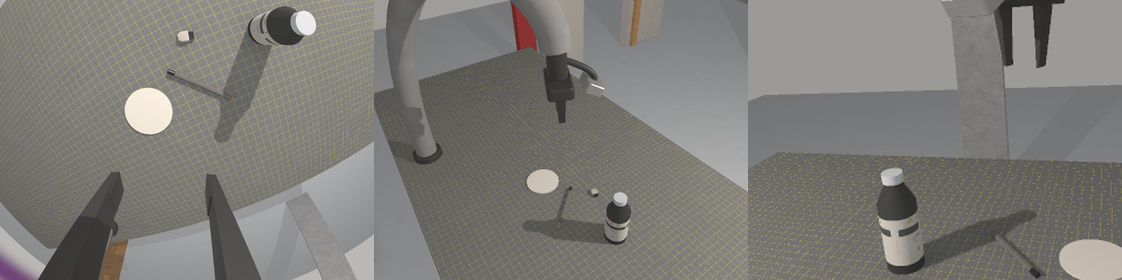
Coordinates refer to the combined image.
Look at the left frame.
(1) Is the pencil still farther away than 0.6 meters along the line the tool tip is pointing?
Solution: no
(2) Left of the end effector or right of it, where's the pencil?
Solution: right
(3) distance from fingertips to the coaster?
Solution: 0.286 meters
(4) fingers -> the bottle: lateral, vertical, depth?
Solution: right 0.132 meters; up 0.097 meters; forward 0.161 meters
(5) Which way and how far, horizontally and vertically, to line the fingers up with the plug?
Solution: right 0.012 meters; up 0.079 meters
